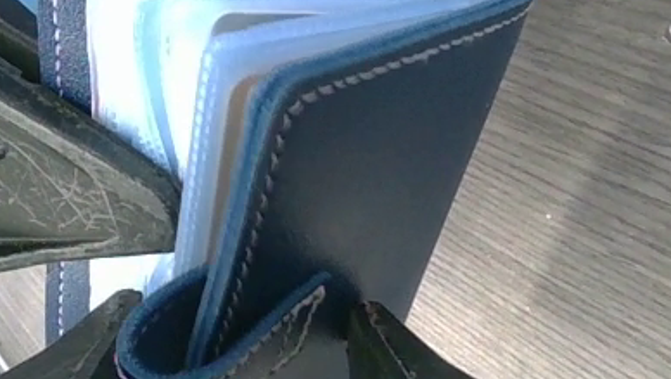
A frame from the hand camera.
Prompt: what is distance between the spot at pixel x=282, y=281 and the spot at pixel x=71, y=348
Report lengths in meters.
Response: 0.034

Prompt: From where this photo was taken, how far away is the spot at pixel x=71, y=348? Report lengths in meters.
Response: 0.105

Prompt: For this image, determine the depth of the spot at pixel x=452, y=251. Report lengths in meters.
Response: 0.224

